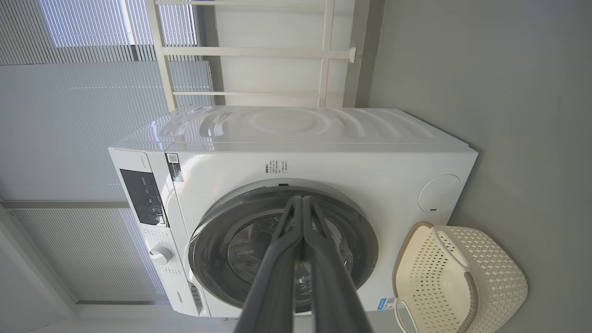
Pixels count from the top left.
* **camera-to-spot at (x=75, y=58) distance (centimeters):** 109
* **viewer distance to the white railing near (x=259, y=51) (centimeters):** 108
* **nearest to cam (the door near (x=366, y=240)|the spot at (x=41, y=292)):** door near (x=366, y=240)
